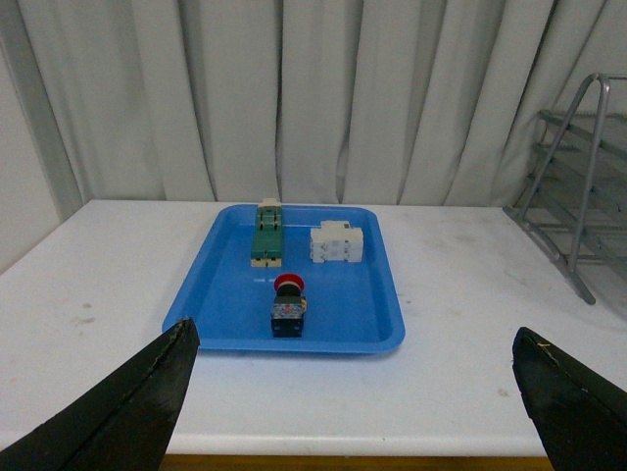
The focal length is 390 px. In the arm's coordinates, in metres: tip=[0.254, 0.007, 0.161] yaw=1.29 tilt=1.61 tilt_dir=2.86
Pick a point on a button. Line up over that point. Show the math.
Button: at (288, 306)
Where the gripper would land: below the picture
Offset right in the picture ≈ -0.032 m
Offset up in the picture ≈ 0.284 m
Picture right, in the arm's axes = (cos(yaw), sin(yaw)) = (cos(1.29), sin(1.29)) = (0.277, 0.961)
Picture up, in the arm's axes = (-sin(yaw), cos(yaw)) = (-0.961, 0.277)
Move = offset right · picture right + offset up · picture up = -0.032 · (0.277, 0.961) + 0.284 · (-0.961, 0.277) = (-0.282, 0.048) m
Target = tip + move = (0.254, 0.007) + (-0.282, 0.048) = (-0.028, 0.055) m
Length of the move = √((-0.282)² + 0.048²) = 0.286 m
Lined up before moving (within 0.02 m)? 0.286 ≥ 0.02, so no
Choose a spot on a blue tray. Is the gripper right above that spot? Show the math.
Blue tray: at (377, 294)
Where the gripper would land: below the picture
Offset right in the picture ≈ 0.078 m
Offset up in the picture ≈ 0.331 m
Picture right, in the arm's axes = (cos(yaw), sin(yaw)) = (cos(1.29), sin(1.29)) = (0.277, 0.961)
Picture up, in the arm's axes = (-sin(yaw), cos(yaw)) = (-0.961, 0.277)
Move = offset right · picture right + offset up · picture up = 0.078 · (0.277, 0.961) + 0.331 · (-0.961, 0.277) = (-0.296, 0.167) m
Target = tip + move = (0.254, 0.007) + (-0.296, 0.167) = (-0.042, 0.174) m
Length of the move = √((-0.296)² + 0.167²) = 0.340 m
Lined up (within 0.02 m)? 0.340 ≥ 0.02, so no
